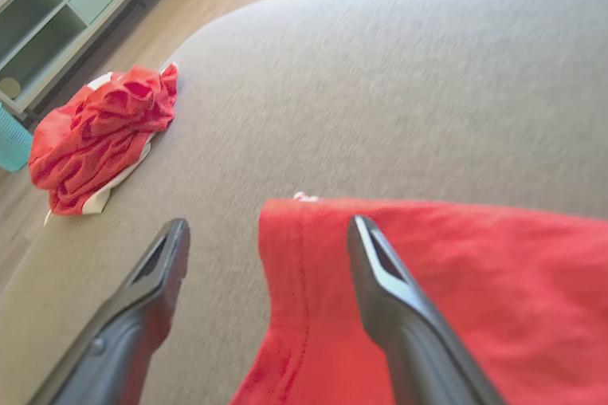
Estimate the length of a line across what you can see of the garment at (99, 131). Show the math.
Actual size ~ 15.4 cm
Opposite edges: (49, 193), (149, 70)
Size in pixels = sqrt((149 - 49)**2 + (193 - 70)**2) = 159 px
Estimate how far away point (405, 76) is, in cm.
23.7
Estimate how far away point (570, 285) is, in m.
0.12
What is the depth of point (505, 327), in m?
0.12
